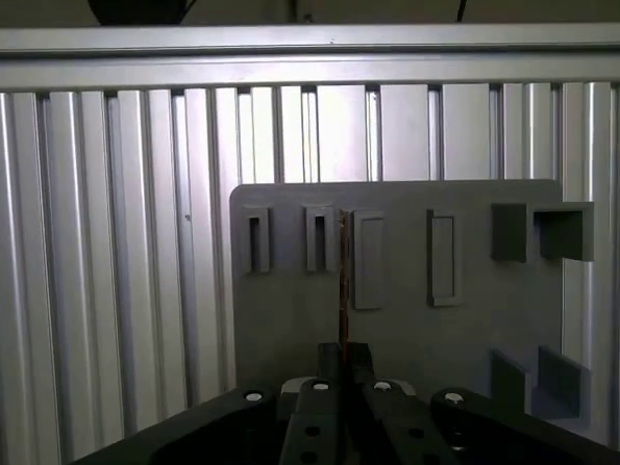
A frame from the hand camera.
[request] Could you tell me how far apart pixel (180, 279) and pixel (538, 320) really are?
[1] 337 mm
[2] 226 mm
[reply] [2]
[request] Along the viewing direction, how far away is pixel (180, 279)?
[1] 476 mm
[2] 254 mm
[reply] [2]
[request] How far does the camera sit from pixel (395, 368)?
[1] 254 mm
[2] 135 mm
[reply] [1]
